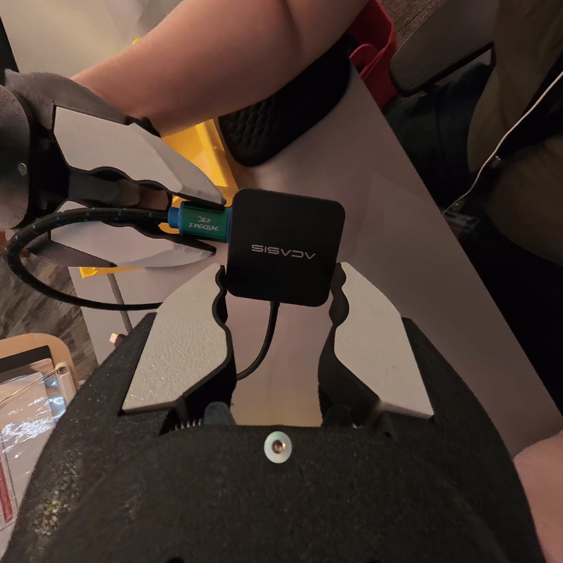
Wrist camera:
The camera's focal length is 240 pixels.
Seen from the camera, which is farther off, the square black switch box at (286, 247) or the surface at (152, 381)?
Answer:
Looks like the square black switch box at (286, 247).
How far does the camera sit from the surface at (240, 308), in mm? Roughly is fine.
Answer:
The depth is 375 millimeters.
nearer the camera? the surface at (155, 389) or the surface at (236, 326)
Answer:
Going with the surface at (155, 389).
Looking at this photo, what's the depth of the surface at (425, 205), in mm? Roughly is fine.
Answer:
Maybe 255 millimeters.
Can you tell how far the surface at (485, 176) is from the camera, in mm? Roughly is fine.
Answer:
The surface at (485, 176) sits about 282 millimeters away.
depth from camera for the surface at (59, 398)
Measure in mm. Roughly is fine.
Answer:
Its depth is about 359 millimeters.
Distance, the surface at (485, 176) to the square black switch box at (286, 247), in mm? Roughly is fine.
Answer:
306 millimeters
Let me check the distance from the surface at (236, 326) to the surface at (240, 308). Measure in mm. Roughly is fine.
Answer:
Around 33 millimeters.
